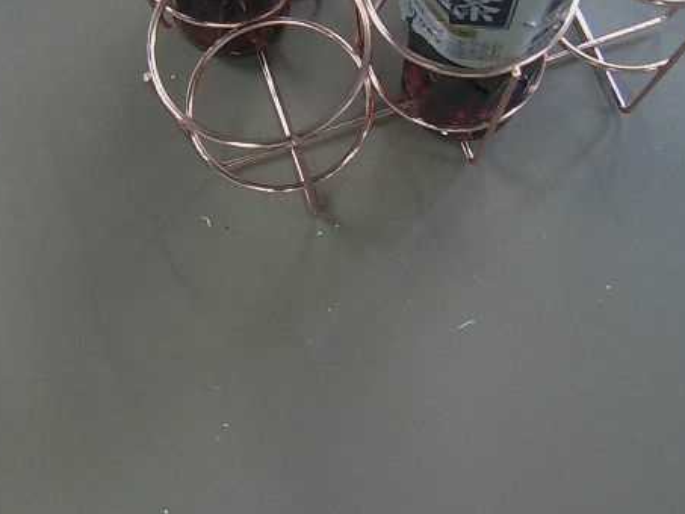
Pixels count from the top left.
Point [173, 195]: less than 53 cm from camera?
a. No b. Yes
b.
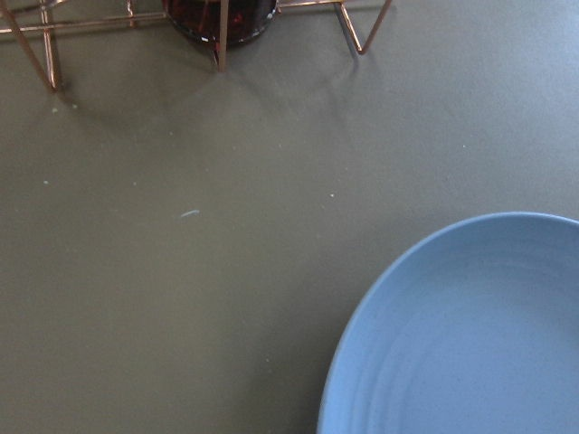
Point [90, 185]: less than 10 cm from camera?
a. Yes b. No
b.
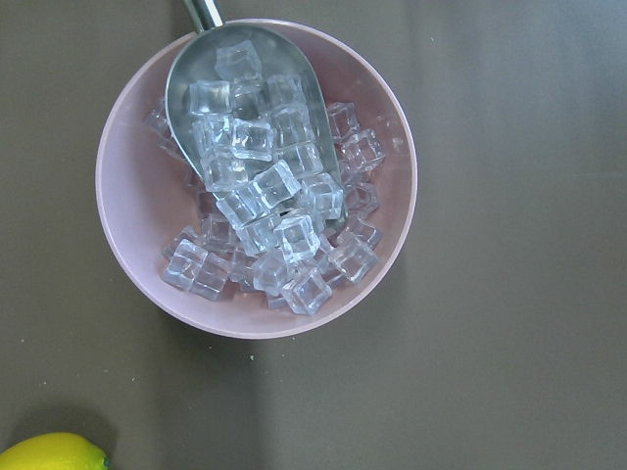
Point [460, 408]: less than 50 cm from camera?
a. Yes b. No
a.
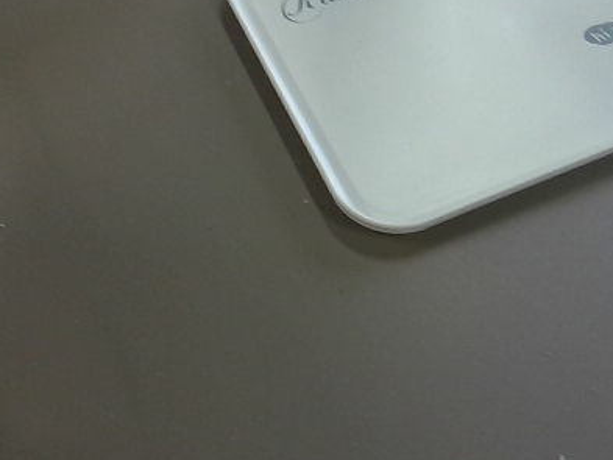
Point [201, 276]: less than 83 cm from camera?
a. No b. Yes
b.
